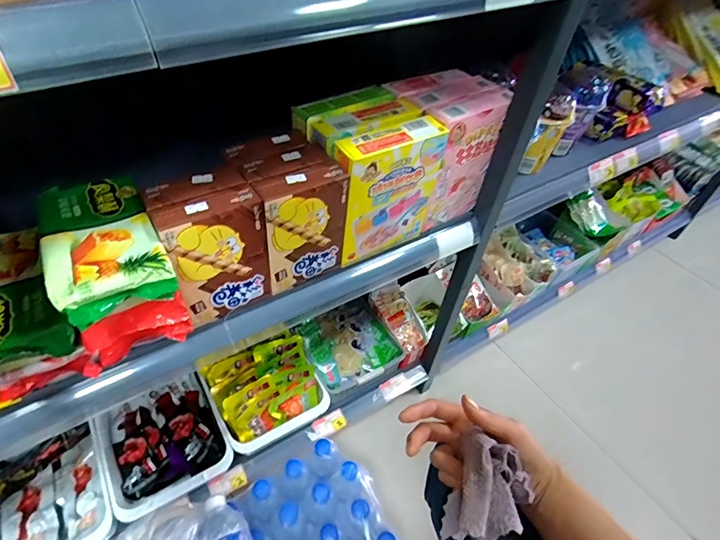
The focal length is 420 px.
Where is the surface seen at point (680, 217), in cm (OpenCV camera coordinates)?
(108.6, -17.8, 150.3)

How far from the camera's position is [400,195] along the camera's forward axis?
54.1cm

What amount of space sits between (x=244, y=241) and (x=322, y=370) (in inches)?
20.86

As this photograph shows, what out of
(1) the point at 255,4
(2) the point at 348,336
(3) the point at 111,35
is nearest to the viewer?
(3) the point at 111,35

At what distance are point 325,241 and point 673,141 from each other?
0.880m

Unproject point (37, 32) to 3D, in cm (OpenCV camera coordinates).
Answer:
(-19.3, -14.2, 23.9)

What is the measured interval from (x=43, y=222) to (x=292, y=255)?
0.834 feet

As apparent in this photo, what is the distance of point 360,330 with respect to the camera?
98.0 centimetres

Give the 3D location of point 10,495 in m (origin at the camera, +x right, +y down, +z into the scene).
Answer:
(-0.630, 0.405, 0.718)

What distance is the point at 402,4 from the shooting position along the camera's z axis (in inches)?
14.57

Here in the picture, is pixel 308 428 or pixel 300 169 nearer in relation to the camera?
pixel 300 169

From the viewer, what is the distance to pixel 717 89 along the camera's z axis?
3.799ft

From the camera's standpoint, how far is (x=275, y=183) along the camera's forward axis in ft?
1.453

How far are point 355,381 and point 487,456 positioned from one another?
495mm

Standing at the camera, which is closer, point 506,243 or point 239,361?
point 239,361

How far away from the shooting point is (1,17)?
231 mm

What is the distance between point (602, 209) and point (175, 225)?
1217 mm

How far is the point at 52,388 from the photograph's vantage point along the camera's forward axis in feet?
1.418

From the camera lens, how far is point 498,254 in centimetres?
111.6

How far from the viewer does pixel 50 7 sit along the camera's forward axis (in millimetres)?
242

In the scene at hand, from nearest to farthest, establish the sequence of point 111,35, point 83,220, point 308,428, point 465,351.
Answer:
point 111,35, point 83,220, point 308,428, point 465,351

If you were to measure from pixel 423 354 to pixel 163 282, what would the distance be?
713 mm

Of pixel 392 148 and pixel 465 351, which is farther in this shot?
pixel 465 351
